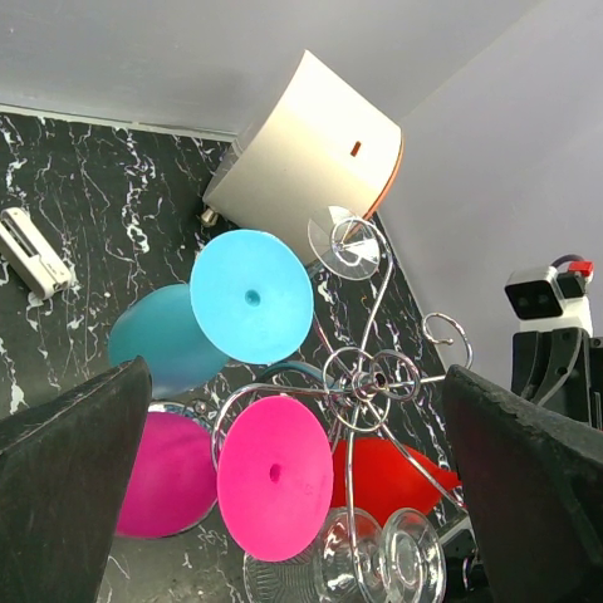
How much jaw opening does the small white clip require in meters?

0.044

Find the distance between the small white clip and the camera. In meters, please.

0.520

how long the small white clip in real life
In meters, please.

0.099

